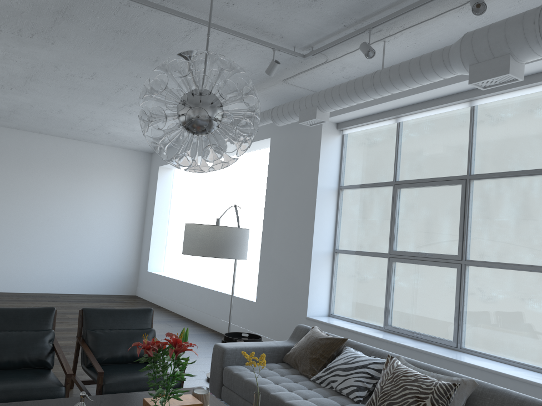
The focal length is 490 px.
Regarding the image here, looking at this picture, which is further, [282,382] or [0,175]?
[0,175]

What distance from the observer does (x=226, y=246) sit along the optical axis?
10.1 feet

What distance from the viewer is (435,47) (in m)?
4.31

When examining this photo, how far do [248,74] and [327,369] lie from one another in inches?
129

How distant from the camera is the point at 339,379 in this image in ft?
11.2

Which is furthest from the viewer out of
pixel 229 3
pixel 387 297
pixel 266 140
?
pixel 266 140

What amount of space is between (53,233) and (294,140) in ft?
20.5

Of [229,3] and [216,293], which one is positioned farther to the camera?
[216,293]

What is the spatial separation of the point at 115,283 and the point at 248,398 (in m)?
7.97

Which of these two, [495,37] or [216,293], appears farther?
[216,293]

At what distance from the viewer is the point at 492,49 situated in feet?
10.5

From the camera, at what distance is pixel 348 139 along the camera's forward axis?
1554 centimetres

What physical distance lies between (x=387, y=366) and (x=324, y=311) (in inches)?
107

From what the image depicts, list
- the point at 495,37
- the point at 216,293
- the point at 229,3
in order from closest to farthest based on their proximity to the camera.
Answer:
the point at 495,37 < the point at 229,3 < the point at 216,293

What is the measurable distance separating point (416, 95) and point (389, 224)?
11.0 metres

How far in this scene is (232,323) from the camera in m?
7.16

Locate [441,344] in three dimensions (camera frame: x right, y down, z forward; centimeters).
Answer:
(156, 130, 450)

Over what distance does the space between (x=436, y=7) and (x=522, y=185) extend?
1579cm

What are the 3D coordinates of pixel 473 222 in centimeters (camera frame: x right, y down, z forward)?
(691, 65, 1678)

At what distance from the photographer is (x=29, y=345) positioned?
12.3 ft

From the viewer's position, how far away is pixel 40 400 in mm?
2730

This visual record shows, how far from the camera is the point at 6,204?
9.69 meters

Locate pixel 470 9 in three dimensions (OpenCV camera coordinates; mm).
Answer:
(1467, -1422, 3619)
